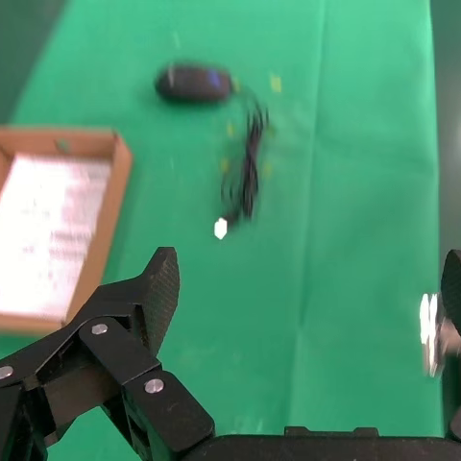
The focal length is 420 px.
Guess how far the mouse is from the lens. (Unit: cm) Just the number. 57.9
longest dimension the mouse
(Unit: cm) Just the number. 10.6
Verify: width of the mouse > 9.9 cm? No.
